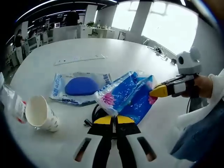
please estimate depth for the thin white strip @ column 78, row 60 Approx. 35.4 cm
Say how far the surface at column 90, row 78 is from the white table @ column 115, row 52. Approx. 37.0 cm
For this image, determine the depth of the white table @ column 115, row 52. Approx. 53.5 cm
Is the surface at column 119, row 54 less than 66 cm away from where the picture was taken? Yes
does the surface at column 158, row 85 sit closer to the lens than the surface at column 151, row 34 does Yes
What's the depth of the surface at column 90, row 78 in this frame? Approx. 25.5 cm
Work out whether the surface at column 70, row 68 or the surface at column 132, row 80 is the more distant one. The surface at column 70, row 68
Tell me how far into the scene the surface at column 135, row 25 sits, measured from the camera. Approx. 214.8 cm
